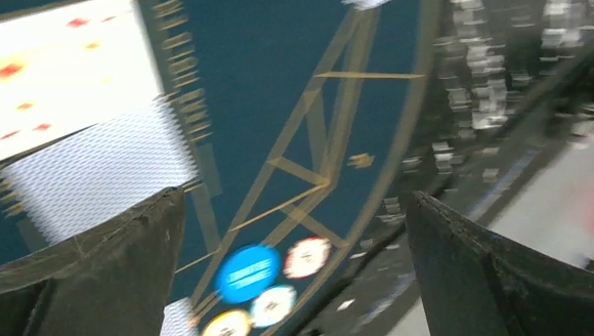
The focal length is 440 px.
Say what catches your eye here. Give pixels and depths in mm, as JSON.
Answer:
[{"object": "blue button", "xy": [246, 274], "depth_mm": 353}]

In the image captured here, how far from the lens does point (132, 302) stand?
10.7 centimetres

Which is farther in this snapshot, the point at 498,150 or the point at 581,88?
the point at 581,88

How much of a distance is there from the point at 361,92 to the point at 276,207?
114 millimetres

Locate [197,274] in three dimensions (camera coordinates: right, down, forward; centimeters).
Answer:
(-7.3, 7.8, 33.0)

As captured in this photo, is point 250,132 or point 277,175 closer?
point 250,132

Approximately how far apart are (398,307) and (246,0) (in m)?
0.40

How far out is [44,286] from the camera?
7.1cm

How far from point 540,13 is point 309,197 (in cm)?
33.7

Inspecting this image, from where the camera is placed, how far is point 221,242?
1.089 feet

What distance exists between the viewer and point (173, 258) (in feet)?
0.46

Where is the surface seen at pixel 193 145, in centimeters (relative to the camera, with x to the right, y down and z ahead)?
(-6.7, -1.5, 28.7)

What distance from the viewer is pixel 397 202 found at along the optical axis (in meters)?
0.45

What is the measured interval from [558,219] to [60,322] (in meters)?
0.81

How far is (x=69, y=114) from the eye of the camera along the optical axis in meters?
0.23

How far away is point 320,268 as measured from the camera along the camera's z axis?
1.336 ft

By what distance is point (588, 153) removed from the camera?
0.69 metres

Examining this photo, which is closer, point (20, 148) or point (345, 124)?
point (20, 148)
